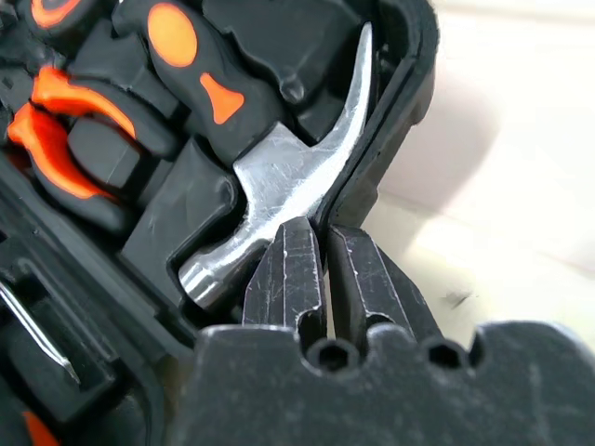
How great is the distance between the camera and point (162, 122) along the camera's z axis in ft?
0.48

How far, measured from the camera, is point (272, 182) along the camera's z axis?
0.12 metres

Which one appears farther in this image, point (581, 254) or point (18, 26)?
point (18, 26)

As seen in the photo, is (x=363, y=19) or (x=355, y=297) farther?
(x=363, y=19)

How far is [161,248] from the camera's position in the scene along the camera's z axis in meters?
0.13

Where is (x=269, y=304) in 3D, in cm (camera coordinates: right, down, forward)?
(-0.4, 1.5, 6.9)

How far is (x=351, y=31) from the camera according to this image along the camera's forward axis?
0.394ft

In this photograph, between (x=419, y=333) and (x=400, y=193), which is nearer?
(x=419, y=333)

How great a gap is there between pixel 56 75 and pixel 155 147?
76 millimetres

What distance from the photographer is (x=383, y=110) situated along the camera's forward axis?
0.10 meters

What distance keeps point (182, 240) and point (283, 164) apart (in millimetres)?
45

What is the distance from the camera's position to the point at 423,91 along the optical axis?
0.10m

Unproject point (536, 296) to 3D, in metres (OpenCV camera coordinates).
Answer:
(0.083, 0.025, 0.123)

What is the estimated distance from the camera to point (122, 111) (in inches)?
5.90

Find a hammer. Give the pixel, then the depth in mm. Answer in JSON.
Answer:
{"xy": [280, 181], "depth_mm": 121}

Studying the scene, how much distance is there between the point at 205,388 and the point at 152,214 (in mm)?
104

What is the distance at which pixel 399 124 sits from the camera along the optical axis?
10.5cm

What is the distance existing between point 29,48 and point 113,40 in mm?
66
